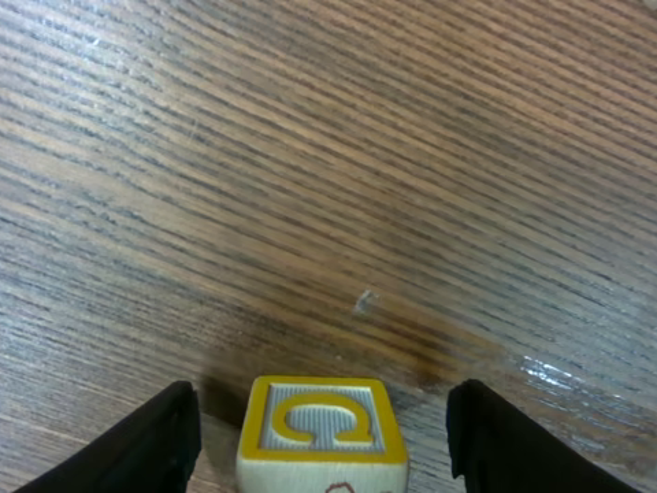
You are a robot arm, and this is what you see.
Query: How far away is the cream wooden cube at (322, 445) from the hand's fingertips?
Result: roughly 1.6 centimetres
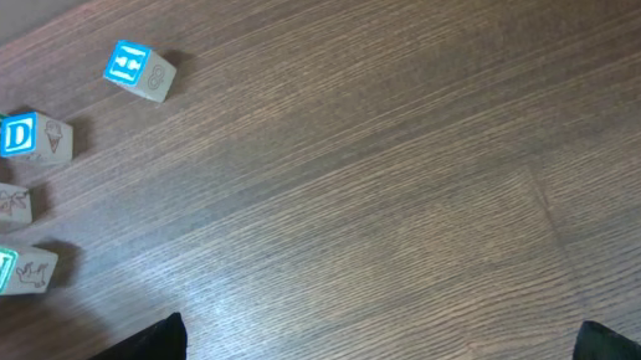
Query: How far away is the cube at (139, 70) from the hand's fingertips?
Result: roughly 28.4 centimetres
